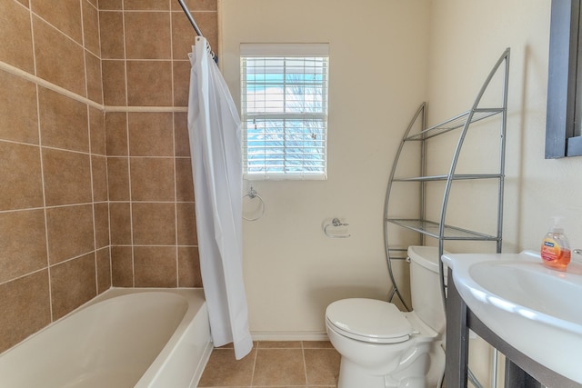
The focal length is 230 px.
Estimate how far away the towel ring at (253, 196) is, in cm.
157.1
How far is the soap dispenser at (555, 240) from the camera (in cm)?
68.4
